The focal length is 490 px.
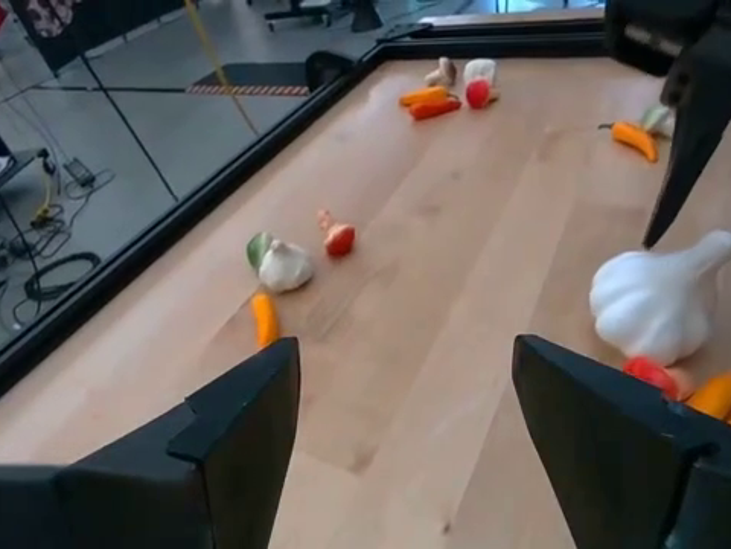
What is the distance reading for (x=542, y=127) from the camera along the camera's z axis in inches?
18.07

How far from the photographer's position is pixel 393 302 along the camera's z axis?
323 millimetres

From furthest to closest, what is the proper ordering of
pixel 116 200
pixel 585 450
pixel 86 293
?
pixel 116 200 > pixel 86 293 > pixel 585 450

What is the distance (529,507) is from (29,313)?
2.103 metres

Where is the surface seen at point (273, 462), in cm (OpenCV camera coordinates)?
(-1.7, 3.4, 8.8)

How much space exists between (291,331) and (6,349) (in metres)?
0.203

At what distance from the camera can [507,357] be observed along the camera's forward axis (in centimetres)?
27.4

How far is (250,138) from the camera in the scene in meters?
2.657

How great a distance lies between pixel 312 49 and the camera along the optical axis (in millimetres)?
3618

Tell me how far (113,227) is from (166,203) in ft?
0.845

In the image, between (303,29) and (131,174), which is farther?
(303,29)

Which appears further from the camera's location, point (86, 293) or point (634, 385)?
point (86, 293)

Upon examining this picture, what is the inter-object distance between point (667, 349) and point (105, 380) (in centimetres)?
32.7

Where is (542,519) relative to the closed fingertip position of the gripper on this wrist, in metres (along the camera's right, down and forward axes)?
(0.067, 0.083, 0.098)

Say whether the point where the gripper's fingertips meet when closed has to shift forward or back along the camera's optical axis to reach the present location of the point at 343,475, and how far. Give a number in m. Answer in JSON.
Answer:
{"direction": "forward", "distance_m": 0.129}

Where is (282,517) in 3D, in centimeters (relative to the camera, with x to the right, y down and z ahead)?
(-3.9, 11.4, 22.9)

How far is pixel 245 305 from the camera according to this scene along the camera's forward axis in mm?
349

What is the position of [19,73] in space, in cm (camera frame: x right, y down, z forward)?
(-295.2, -170.6, 413.9)

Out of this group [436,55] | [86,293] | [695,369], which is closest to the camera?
[695,369]

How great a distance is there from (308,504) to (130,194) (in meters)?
2.539

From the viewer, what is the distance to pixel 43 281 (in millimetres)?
1990

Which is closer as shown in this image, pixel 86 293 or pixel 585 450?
pixel 585 450

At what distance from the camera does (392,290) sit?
0.333 meters

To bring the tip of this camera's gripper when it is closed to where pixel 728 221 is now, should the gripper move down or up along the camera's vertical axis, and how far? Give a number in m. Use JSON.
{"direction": "up", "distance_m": 0.054}

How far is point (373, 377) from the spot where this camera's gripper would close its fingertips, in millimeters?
176

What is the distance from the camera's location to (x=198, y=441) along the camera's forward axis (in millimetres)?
62

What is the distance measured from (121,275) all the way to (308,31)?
162.67 inches
